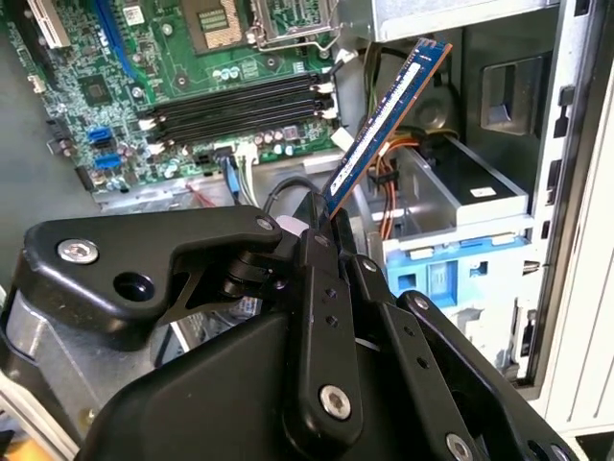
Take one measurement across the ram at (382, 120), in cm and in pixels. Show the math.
Physical size ≈ 6.9 cm
Endpoints: (326, 202), (436, 42)
Size in pixels = √((436 − 326)² + (202 − 42)²) = 194 px
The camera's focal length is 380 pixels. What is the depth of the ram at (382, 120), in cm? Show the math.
Distance from the camera = focal length × physical size ÷ size in pixels = 380 × 6.9 ÷ 194 = 13.5 cm
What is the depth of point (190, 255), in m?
0.09
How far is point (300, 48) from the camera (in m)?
0.30
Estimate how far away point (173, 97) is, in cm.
31.7
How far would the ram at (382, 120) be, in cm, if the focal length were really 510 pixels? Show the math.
Distance from the camera = focal length × physical size ÷ size in pixels = 510 × 6.9 ÷ 194 = 18.1 cm
